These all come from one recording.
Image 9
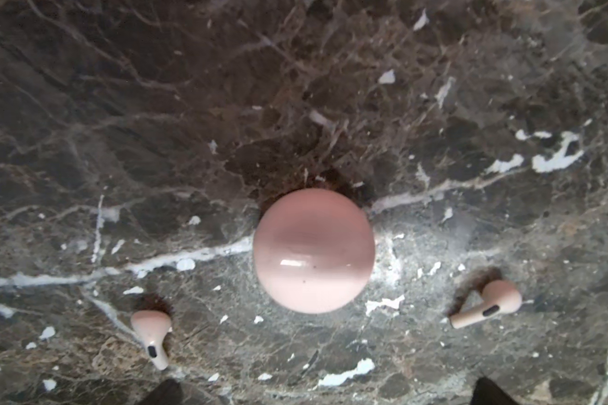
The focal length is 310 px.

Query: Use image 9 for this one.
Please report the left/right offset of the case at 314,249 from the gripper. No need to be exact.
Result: 2 mm left
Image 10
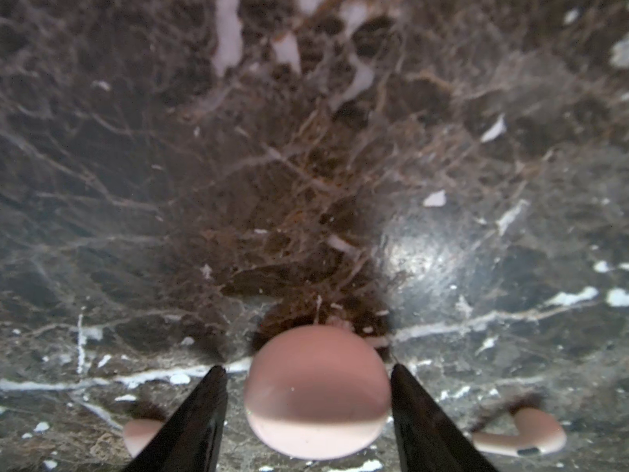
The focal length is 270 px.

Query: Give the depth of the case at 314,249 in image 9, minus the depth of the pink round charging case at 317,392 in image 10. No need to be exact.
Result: 35 mm
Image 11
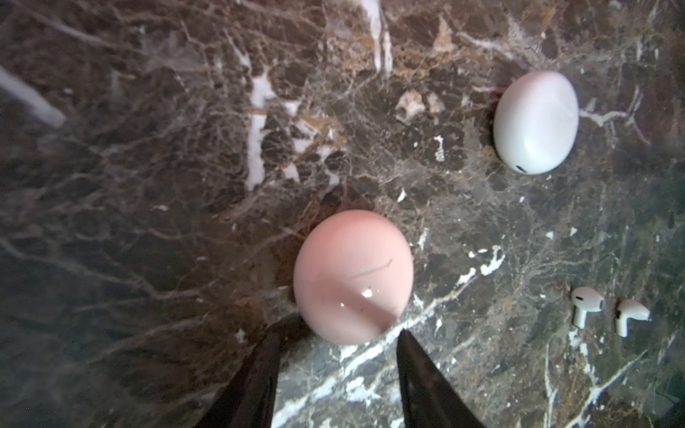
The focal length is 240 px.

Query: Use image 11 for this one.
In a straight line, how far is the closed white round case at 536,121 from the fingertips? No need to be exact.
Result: 136 mm
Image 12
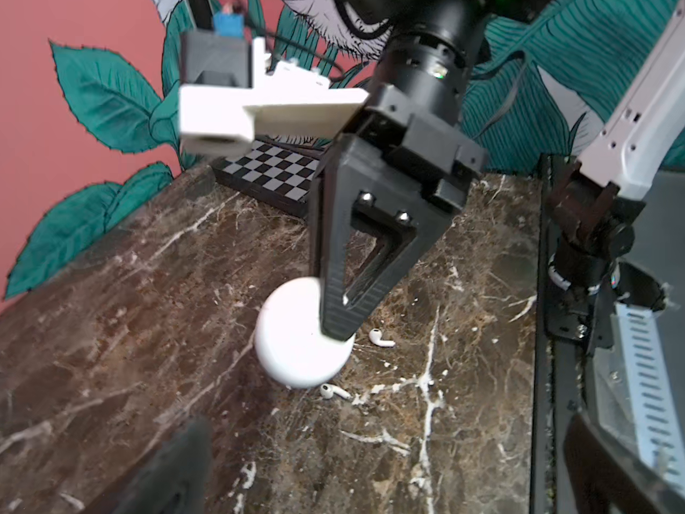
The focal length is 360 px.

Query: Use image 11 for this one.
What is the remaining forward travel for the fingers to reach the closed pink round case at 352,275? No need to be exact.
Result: 7 mm
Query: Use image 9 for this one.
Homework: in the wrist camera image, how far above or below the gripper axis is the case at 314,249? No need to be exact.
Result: 28 mm up
